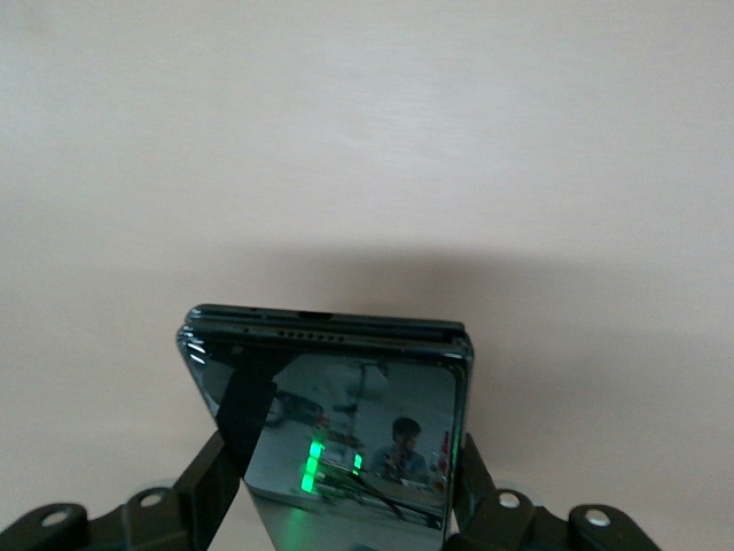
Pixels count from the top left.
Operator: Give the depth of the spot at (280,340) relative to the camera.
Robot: Roughly 10.1 cm.
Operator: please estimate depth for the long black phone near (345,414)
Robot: Roughly 11.1 cm.
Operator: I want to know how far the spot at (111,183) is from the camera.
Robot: Roughly 21.0 cm.
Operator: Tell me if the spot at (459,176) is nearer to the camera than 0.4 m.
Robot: Yep.
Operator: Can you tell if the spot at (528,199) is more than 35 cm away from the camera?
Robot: Nope.
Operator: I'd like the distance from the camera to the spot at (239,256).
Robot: Roughly 21.0 cm.
